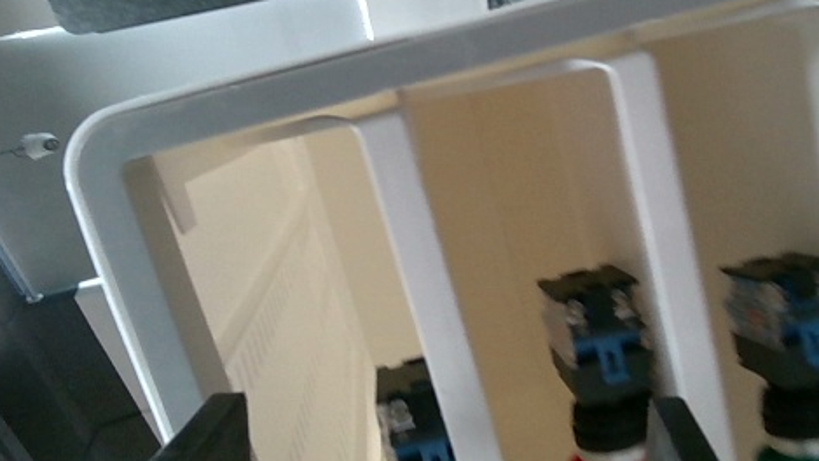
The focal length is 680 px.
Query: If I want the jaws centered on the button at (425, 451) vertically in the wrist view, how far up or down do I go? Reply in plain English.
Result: In the wrist camera image, the vertical offset of the button at (425, 451) from the gripper's pointing line is 1.1 inches down.
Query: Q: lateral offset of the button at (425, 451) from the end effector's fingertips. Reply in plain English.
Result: For the fingers to line up with the button at (425, 451), the hand should shift 0.4 inches left.
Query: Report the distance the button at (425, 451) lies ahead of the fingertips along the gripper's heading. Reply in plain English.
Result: The axial distance from the jaws to the button at (425, 451) is 1.8 inches.
